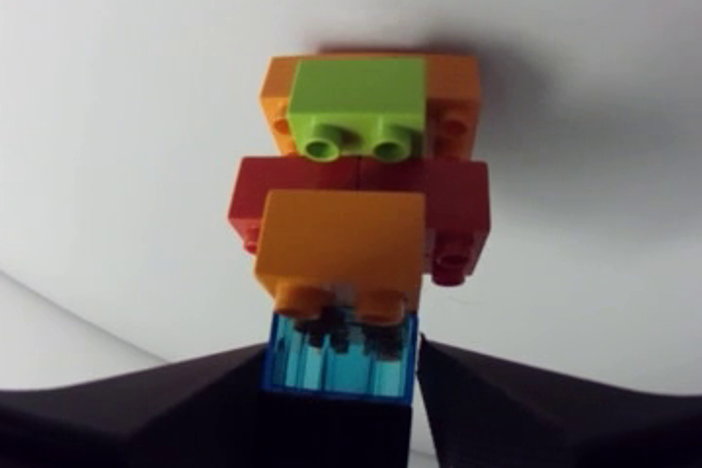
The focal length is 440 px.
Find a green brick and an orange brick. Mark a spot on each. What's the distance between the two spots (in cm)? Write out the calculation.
Green brick: pixel (355, 98), depth ≈ 8.1 cm
Orange brick: pixel (342, 236), depth ≈ 7.4 cm
Difference in the image plane ≈ 2.6 cm
Depth difference = 8.1 - 7.4 = 0.7 cm
Straight-line distance = √(difference in the image plane² + depth difference²) = √(2.6² + 0.7²) = 2.7 cm
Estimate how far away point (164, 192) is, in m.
0.238
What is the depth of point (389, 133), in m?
0.081
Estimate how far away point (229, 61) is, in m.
0.152
